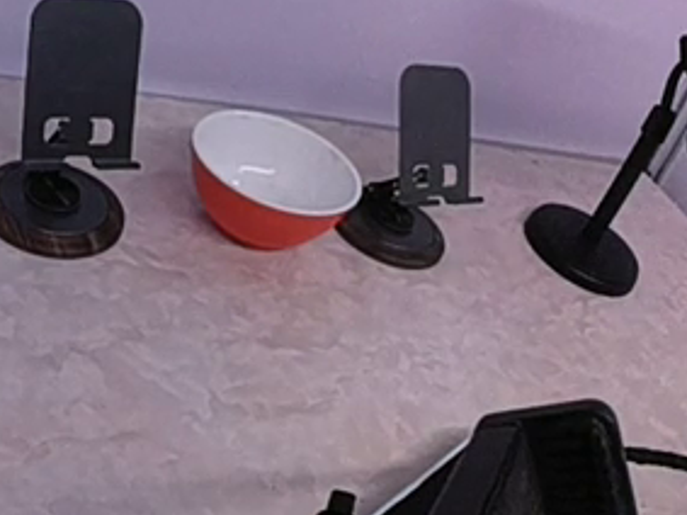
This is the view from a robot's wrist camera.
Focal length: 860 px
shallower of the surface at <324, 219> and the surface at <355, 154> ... the surface at <324, 219>
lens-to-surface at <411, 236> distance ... 64.2 cm
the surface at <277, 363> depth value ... 49.0 cm
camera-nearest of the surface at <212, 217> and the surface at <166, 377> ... the surface at <166, 377>
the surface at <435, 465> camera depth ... 47.1 cm
